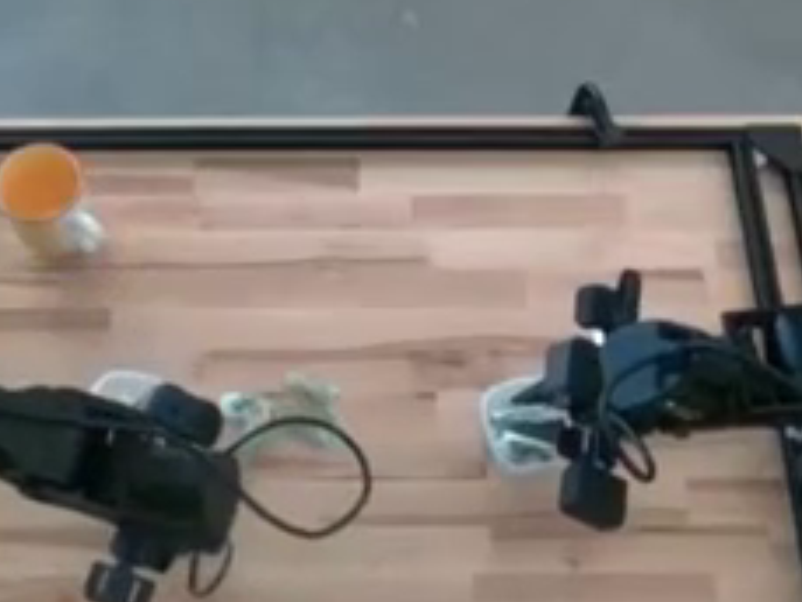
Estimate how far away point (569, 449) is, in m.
0.86
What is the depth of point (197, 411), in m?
0.94
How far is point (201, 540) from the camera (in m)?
0.88
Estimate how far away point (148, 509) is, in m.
0.81
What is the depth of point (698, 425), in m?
0.80
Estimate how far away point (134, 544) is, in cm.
91.9
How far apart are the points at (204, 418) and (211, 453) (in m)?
0.13
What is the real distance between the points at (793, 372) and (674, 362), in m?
0.09
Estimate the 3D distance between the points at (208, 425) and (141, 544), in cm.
11.3
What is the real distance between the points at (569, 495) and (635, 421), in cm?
7.4
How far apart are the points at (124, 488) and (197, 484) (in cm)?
5.5
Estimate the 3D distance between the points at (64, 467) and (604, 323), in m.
0.42
